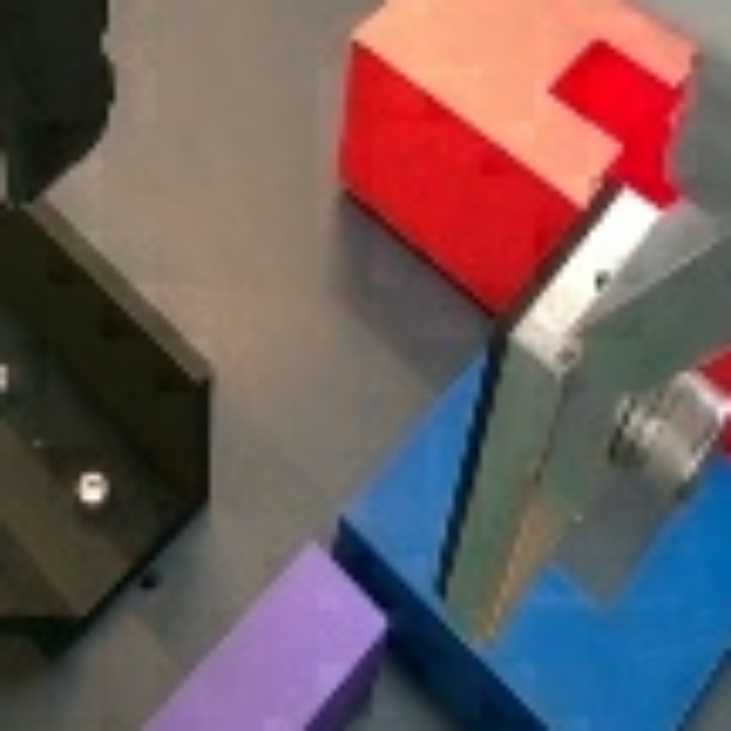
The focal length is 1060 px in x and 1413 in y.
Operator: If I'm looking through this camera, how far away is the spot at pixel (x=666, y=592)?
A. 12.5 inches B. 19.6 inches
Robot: A
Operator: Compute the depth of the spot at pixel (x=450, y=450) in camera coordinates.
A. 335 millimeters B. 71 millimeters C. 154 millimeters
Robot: A
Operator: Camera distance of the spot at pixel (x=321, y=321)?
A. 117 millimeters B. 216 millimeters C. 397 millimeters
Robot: C
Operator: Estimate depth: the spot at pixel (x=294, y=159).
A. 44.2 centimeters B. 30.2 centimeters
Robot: A
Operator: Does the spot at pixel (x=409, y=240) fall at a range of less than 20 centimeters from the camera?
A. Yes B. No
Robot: B
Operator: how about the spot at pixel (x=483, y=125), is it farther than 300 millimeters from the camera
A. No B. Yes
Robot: B
